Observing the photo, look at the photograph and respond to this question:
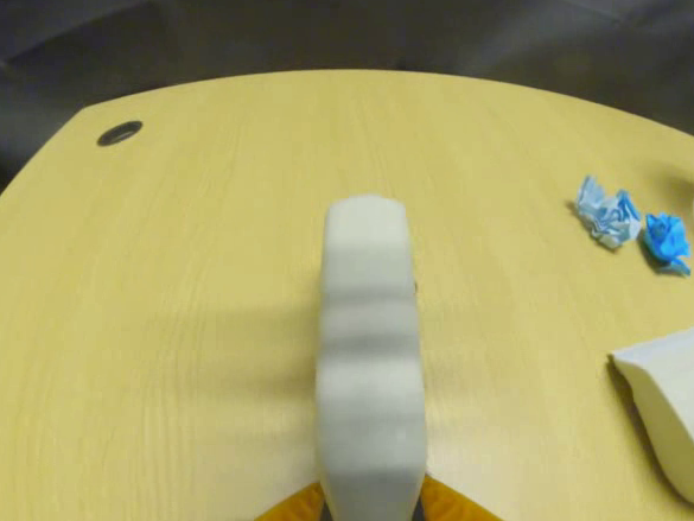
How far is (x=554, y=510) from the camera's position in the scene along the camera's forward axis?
12.8 centimetres

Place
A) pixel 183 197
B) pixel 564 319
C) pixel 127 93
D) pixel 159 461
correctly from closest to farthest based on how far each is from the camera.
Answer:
pixel 159 461 < pixel 564 319 < pixel 183 197 < pixel 127 93

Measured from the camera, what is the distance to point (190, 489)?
0.138 metres

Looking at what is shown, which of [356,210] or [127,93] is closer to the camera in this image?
[356,210]

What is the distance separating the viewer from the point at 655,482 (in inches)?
5.03

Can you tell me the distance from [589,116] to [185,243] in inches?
22.41

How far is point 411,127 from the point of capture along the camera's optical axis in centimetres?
36.3

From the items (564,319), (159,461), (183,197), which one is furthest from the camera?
(183,197)

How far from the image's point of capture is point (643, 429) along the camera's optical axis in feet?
0.503

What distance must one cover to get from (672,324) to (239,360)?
0.303 metres

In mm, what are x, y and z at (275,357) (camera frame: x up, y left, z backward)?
(-57, 38, -189)

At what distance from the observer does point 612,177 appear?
33.3 centimetres

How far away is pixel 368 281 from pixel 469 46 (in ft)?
1.693

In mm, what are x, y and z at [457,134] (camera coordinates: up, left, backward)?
(149, -109, -358)

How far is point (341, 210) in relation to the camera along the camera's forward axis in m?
0.157

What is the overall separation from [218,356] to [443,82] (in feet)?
1.607

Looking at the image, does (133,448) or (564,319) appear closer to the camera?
(133,448)

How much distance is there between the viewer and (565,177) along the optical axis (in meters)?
0.320

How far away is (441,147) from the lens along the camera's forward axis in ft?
1.106

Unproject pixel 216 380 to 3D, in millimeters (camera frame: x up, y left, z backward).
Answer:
(-68, 69, -179)

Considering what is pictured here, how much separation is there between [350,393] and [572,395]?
5.71 inches

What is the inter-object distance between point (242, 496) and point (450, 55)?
605 millimetres

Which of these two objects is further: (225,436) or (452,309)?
(452,309)
